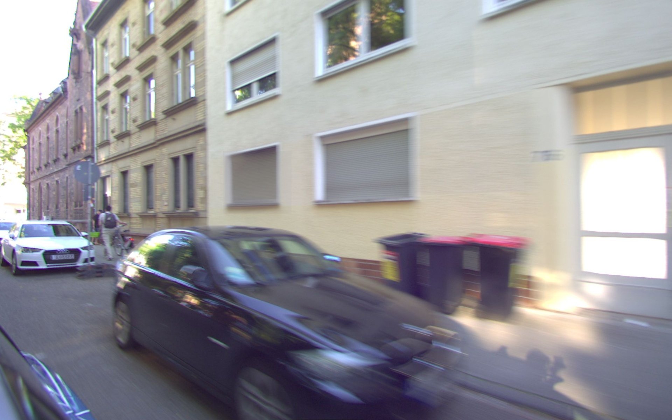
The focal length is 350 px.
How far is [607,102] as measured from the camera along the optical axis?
5852 millimetres

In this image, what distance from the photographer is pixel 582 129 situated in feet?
16.1

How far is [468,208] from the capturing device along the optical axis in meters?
5.54

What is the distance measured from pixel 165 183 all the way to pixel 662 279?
532 inches

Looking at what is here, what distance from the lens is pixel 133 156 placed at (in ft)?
50.5

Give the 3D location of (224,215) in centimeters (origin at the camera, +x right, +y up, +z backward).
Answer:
(-312, -19, -1021)

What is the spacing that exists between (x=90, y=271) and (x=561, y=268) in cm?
1007

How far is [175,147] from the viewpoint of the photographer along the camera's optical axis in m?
12.4

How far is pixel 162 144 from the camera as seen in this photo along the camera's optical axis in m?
13.1

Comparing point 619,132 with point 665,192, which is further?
point 619,132

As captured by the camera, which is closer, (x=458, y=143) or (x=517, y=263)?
(x=517, y=263)

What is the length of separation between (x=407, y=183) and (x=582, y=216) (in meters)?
2.66

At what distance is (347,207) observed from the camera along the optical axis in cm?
717

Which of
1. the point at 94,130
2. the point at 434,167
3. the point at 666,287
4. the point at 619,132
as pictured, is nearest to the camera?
the point at 666,287

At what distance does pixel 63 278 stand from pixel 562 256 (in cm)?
1087

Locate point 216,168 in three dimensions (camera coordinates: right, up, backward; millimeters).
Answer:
(-3428, 1186, -10510)

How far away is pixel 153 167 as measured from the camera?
1436 cm

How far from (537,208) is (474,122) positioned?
1.57m

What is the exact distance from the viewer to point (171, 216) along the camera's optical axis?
1250 centimetres

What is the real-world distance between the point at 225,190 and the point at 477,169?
7.15 m

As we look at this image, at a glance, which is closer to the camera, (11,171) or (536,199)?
(536,199)

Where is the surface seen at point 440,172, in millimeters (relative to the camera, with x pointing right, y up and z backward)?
(1838, 595, -5826)

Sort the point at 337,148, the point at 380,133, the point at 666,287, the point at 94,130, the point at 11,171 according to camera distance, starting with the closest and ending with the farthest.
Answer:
the point at 666,287
the point at 380,133
the point at 337,148
the point at 94,130
the point at 11,171
